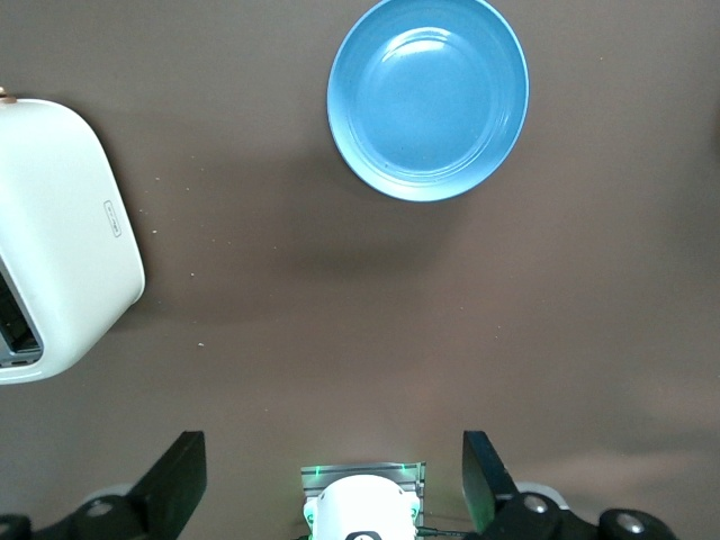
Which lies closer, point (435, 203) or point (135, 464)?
point (435, 203)

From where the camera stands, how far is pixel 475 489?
133 mm

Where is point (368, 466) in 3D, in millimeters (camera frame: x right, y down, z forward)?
(7, 300, 681)

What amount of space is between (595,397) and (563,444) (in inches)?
3.89

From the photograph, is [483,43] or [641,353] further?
[641,353]

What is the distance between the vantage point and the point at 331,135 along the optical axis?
461 mm

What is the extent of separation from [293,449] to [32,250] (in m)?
0.454

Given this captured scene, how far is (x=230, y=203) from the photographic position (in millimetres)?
487

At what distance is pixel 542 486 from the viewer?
0.715 m

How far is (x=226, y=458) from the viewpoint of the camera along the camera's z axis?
66.0cm

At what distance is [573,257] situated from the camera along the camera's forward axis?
0.537 m

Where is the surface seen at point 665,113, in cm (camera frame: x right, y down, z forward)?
(32.5, -17.4, 46.6)

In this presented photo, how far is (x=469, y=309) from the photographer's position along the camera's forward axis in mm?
563

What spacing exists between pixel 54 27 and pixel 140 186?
0.157 metres

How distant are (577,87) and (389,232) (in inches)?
9.80

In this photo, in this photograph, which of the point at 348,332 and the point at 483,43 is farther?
the point at 348,332

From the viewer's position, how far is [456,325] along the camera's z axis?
1.882 ft
